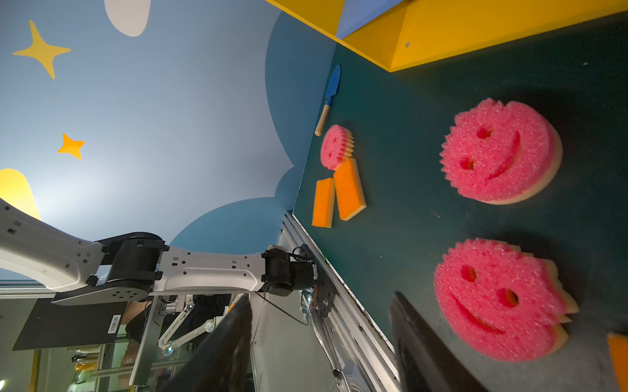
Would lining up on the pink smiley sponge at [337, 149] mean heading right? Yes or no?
Yes.

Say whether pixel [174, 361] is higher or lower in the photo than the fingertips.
Lower.

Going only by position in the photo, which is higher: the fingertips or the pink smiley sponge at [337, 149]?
The pink smiley sponge at [337, 149].

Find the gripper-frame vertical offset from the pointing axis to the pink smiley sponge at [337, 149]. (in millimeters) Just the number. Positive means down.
88

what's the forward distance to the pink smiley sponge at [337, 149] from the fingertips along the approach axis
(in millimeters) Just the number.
435

